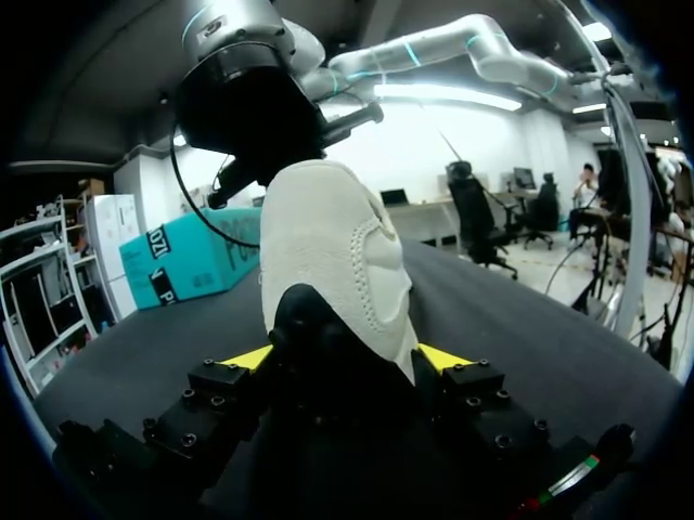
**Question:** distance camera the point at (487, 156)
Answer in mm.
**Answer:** 3118 millimeters

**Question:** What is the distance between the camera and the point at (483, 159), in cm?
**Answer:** 312.8 centimeters

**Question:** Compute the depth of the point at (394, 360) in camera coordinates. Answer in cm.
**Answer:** 8.7 centimeters

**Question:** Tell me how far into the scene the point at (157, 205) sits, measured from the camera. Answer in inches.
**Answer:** 110.3 inches

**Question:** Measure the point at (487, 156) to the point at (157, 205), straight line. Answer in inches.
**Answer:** 225.8 inches

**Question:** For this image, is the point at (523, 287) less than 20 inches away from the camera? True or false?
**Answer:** True

